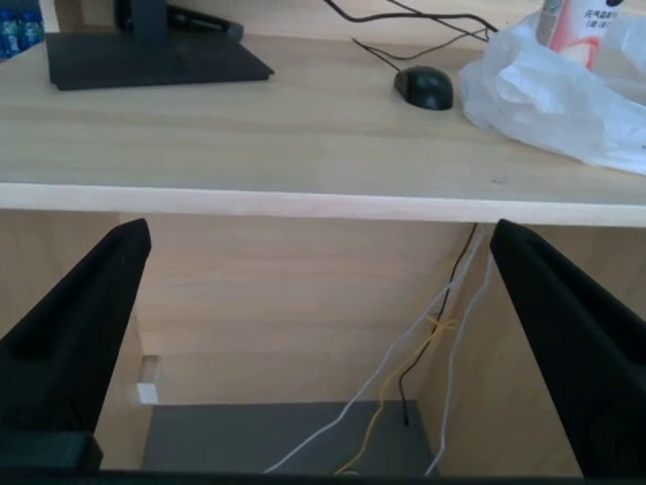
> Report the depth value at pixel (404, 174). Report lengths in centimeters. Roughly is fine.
32 centimetres or so.
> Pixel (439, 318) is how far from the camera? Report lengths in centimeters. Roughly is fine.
Around 103 centimetres.
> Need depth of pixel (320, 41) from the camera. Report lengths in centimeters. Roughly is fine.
Approximately 66 centimetres.
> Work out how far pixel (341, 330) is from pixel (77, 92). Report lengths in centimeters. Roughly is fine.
Around 79 centimetres, point to point.
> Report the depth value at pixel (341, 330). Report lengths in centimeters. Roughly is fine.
Maybe 105 centimetres.
